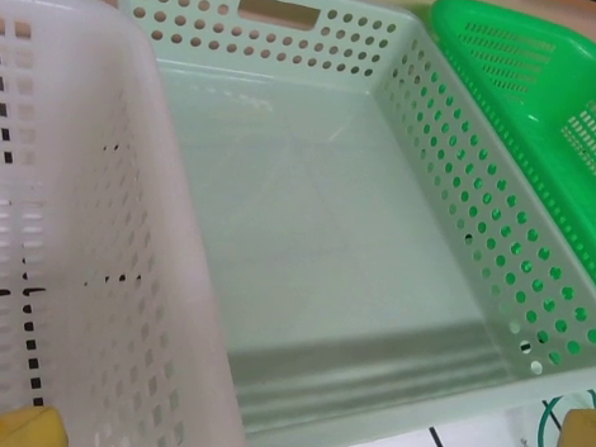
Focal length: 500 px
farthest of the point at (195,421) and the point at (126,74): the point at (126,74)
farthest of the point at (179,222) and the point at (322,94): the point at (322,94)
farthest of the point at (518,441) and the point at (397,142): the point at (397,142)
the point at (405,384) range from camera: 298 mm
